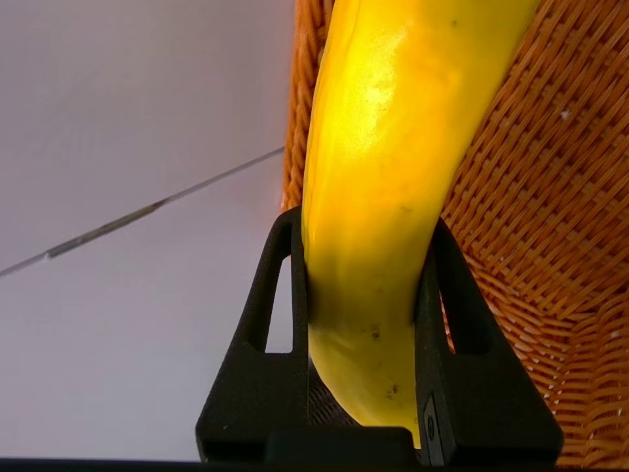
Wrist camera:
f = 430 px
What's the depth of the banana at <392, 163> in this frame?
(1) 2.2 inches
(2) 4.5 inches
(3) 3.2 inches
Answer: (3) 3.2 inches
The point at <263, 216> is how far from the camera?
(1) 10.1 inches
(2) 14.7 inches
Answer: (1) 10.1 inches
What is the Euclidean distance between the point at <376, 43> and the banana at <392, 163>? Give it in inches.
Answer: 0.8 inches
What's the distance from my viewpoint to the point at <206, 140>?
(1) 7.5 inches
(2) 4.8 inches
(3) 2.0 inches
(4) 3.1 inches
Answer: (1) 7.5 inches
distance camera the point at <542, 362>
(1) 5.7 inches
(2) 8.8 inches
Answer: (2) 8.8 inches
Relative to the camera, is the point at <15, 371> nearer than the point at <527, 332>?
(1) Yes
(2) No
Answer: (1) Yes
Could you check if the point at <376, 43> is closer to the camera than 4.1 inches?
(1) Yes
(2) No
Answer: (1) Yes
